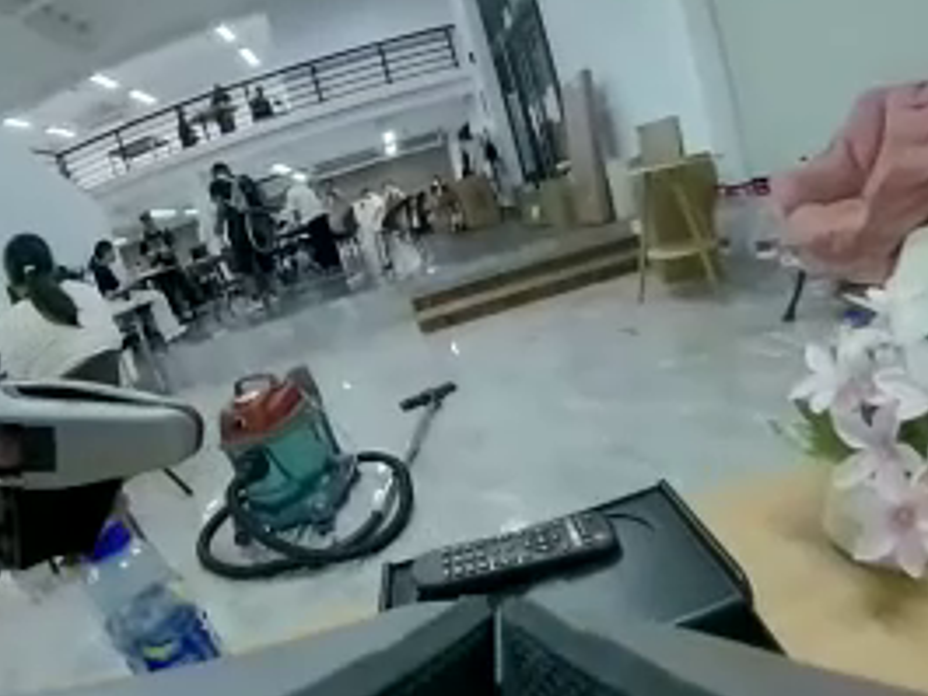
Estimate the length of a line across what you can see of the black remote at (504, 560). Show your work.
Actual size ≈ 15.2 cm
Opposite edges: (414, 583), (614, 533)
Size in the image = √((614 - 414)² + (583 - 533)²) = 206 px
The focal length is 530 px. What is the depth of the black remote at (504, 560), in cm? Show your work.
Depth = focal length × actual size / size in the image = 530 × 15.2 / 206 = 39.1 cm
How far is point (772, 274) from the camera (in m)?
2.480
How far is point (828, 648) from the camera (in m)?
0.299
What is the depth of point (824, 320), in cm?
191.0
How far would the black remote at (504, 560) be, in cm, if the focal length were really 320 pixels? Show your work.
Depth = focal length × actual size / size in the image = 320 × 15.2 / 206 = 23.6 cm
